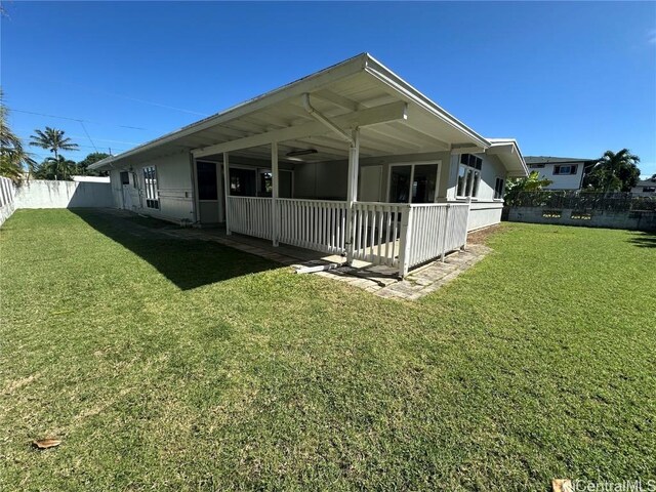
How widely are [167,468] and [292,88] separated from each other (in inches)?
159

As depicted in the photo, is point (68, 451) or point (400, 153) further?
point (400, 153)

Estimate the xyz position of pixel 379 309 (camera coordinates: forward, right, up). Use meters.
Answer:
(3.33, 0.63, -0.77)

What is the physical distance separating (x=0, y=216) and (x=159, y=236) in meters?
6.10

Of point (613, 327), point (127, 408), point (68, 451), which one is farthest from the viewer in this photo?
point (613, 327)

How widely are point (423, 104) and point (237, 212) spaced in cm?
567

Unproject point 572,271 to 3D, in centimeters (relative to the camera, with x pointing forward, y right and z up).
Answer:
(526, 474, -49)

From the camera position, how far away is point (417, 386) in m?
2.01

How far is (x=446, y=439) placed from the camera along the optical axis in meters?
1.57

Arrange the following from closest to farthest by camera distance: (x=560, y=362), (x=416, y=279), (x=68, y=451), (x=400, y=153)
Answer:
(x=68, y=451), (x=560, y=362), (x=416, y=279), (x=400, y=153)

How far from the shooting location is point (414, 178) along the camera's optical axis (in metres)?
8.76

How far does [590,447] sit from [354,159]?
4.29 m

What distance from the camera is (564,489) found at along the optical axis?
132 centimetres

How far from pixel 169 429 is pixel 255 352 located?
2.83ft

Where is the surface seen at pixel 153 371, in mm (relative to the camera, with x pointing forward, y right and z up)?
(2090, -1345, -966)

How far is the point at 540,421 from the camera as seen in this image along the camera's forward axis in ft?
5.60

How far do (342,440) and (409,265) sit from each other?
3.39 m

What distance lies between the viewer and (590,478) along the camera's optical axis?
1.38 m

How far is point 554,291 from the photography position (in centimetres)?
410

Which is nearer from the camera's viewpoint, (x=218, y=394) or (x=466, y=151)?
(x=218, y=394)

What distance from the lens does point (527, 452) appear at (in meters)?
1.50

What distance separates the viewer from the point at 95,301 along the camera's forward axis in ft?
10.9
